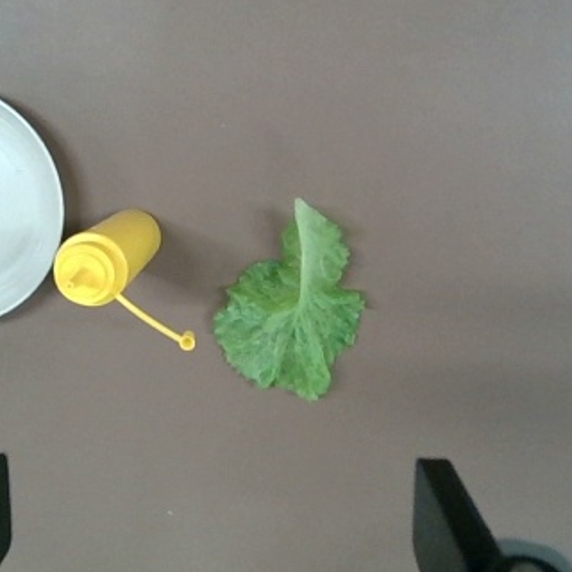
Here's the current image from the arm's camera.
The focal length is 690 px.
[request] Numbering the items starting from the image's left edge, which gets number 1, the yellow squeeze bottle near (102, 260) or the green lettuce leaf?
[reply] The yellow squeeze bottle.
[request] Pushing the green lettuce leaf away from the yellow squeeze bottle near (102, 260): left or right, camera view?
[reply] Right.
